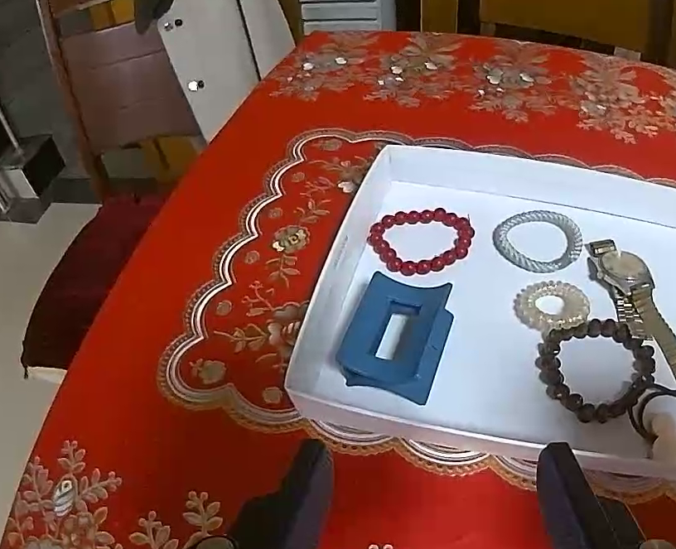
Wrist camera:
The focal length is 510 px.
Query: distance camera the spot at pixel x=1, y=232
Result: The camera is 183 cm from the spot at pixel x=1, y=232.
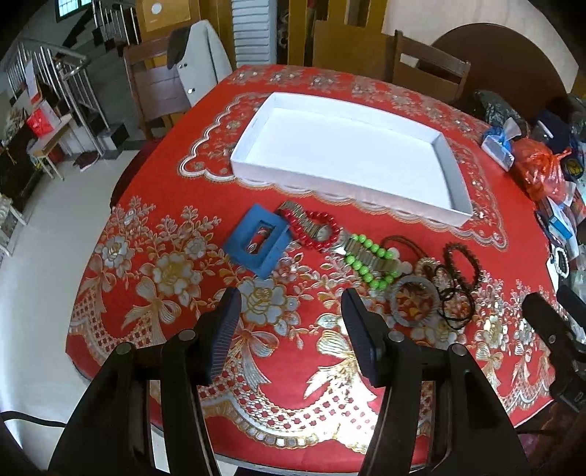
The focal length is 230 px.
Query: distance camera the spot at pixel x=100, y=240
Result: The camera is 24 cm from the spot at pixel x=100, y=240.
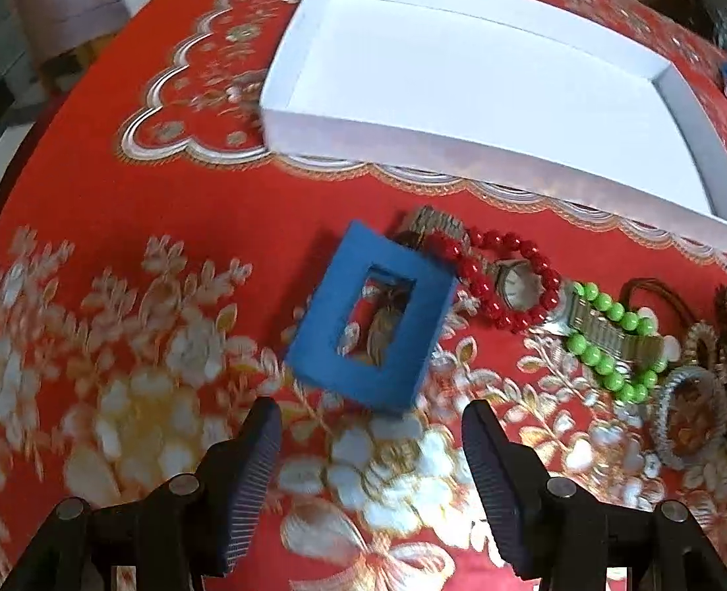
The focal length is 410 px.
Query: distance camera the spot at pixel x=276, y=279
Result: The camera is 18 cm from the spot at pixel x=276, y=279.
